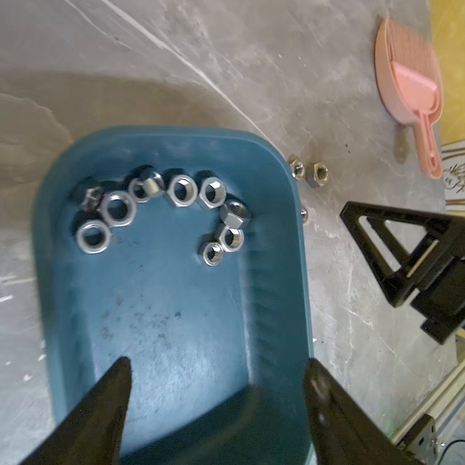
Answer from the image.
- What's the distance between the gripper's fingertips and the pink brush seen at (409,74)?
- 44.0 cm
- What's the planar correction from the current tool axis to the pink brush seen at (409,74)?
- right 26.6 cm, up 10.0 cm
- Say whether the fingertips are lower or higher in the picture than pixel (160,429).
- higher
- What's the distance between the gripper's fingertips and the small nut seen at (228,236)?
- 14.5 cm
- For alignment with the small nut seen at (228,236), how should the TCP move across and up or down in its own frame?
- right 1.4 cm, down 2.5 cm
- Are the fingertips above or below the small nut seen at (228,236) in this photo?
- below
